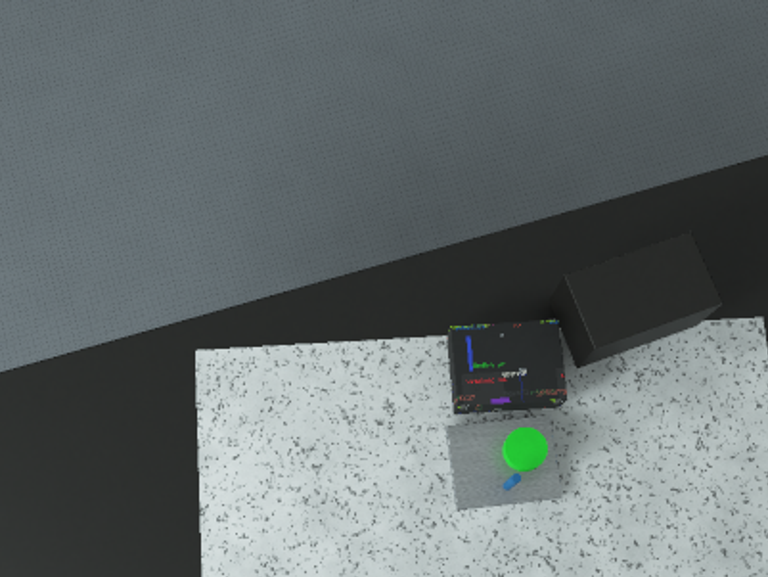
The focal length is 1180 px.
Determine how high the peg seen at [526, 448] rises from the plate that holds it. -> approx. 0.7 in
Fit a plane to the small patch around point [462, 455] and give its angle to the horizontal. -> approx. 1°
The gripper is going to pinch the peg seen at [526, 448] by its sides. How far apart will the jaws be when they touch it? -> approx. 1.5 in
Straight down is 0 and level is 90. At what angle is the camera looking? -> approx. 16°
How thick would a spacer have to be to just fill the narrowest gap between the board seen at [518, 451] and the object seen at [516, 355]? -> approx. 0.3 in
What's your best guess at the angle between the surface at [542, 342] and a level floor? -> approx. 0°
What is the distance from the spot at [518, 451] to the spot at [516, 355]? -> approx. 3.5 in
